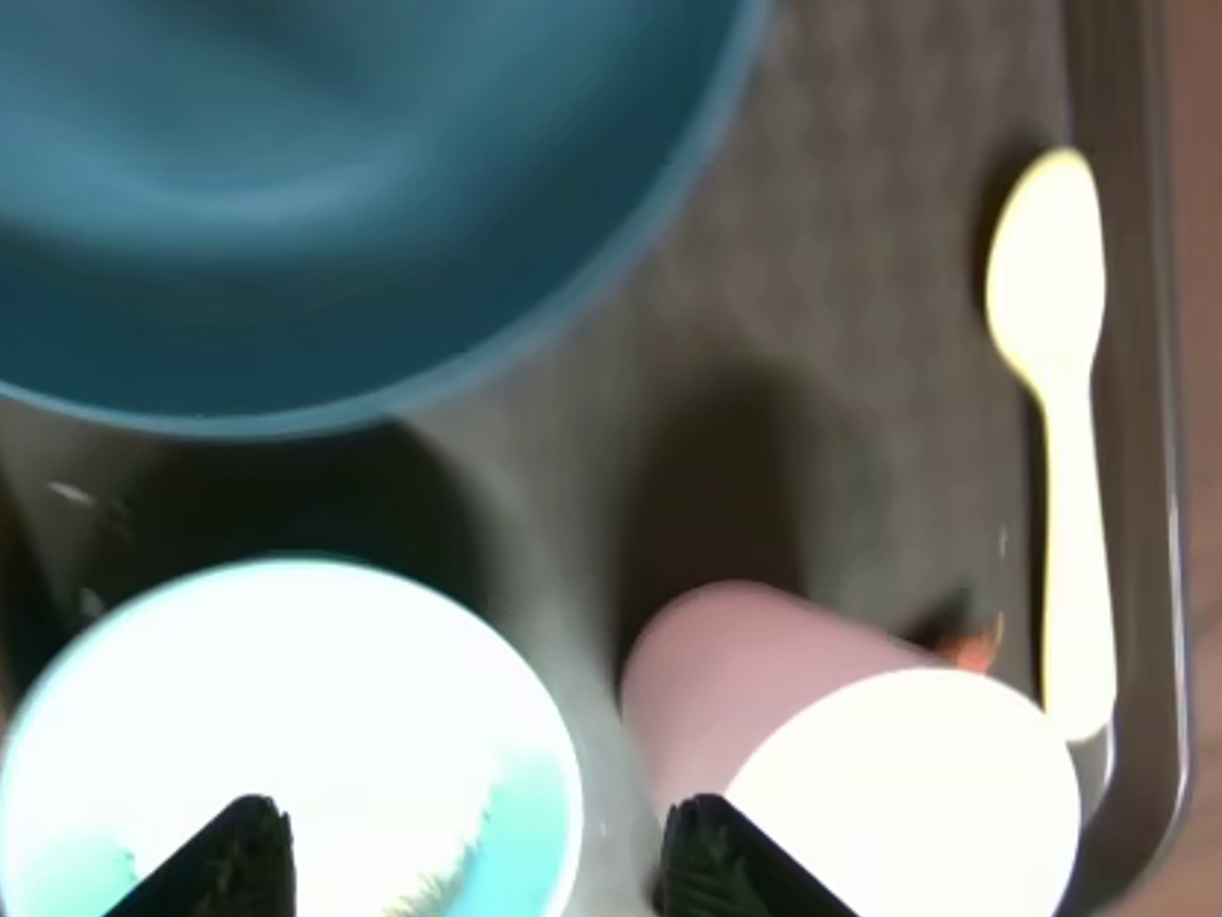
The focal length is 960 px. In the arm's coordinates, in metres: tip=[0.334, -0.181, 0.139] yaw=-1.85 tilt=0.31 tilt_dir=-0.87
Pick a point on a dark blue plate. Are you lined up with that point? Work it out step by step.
Dark blue plate: pixel (212, 201)
Spot straight below the gripper: (379, 588)
Error right in the picture ~ -0.032 m
Error up in the picture ~ 0.077 m
Picture right, in the arm's axes = (cos(yaw), sin(yaw)) = (cos(-1.85), sin(-1.85)) = (-0.276, -0.961)
Picture up, in the arm's axes = (-sin(yaw), cos(yaw)) = (0.961, -0.276)
Move = error right * picture right + error up * picture up = -0.032 * (-0.276, -0.961) + 0.077 * (0.961, -0.276) = (0.083, 0.009) m
Goal = tip + move = (0.334, -0.181) + (0.083, 0.009) = (0.417, -0.172) m
Distance to move = sqrt(0.083**2 + 0.009**2) = 0.083 m
Lined up (within 0.02 m)? 0.083 >= 0.02, so no
